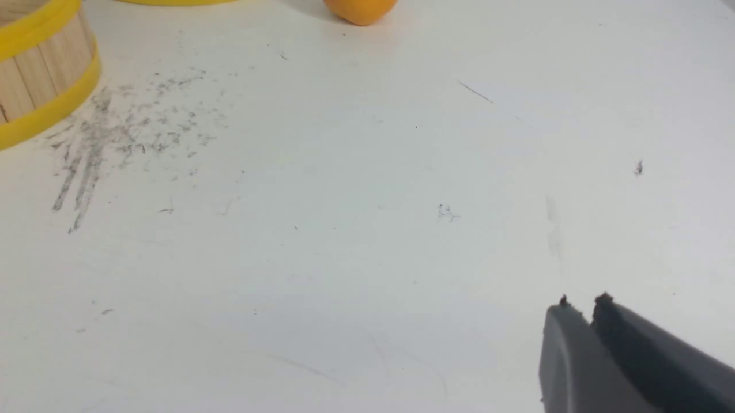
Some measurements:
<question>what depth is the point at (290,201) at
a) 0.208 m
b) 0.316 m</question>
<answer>b</answer>
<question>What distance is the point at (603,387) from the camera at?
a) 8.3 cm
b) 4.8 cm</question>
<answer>a</answer>
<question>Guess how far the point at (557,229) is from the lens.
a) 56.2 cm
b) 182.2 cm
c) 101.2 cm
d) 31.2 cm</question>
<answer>d</answer>
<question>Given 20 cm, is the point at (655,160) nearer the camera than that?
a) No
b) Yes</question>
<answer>a</answer>
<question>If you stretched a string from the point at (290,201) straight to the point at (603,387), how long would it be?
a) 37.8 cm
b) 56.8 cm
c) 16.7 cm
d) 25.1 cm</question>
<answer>d</answer>
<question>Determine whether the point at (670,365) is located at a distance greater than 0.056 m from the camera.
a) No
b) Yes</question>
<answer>b</answer>
